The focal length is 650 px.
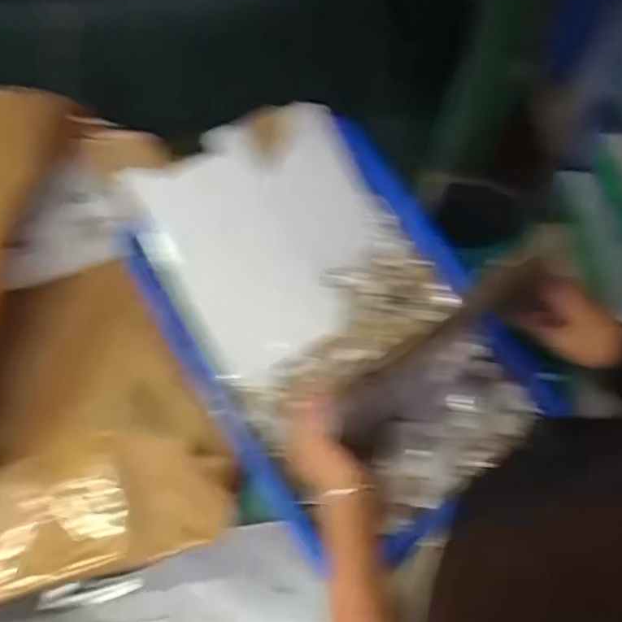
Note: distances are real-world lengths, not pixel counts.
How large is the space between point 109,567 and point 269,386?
22.7cm

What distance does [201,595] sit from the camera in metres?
1.168

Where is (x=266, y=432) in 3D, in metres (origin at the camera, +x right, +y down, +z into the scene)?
(-0.046, 0.125, 0.672)

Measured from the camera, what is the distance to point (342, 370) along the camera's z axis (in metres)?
0.707

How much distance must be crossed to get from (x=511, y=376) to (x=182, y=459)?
1.173 feet

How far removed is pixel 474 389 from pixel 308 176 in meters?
0.297

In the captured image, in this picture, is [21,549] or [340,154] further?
[340,154]

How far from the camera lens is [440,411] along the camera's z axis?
68.0cm

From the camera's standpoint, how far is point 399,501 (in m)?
0.656

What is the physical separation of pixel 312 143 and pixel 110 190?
0.749 ft

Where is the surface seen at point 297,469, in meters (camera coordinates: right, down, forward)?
(-0.014, 0.160, 0.658)

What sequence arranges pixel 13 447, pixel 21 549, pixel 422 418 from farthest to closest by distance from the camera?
pixel 13 447, pixel 422 418, pixel 21 549

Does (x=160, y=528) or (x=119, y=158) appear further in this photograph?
(x=119, y=158)

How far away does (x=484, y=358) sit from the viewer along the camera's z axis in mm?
703

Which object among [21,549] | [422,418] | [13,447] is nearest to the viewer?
[21,549]

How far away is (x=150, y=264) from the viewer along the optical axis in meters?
0.708

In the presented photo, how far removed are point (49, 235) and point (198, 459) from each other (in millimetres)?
316

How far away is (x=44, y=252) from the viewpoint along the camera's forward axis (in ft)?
2.372

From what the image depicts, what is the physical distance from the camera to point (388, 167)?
73.7 centimetres

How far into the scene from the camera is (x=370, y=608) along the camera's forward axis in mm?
415

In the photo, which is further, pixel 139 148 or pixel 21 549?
pixel 139 148

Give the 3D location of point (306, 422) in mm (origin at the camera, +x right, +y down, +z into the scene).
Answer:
(-5, 116, 679)

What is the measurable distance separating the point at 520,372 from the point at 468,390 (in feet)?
0.217
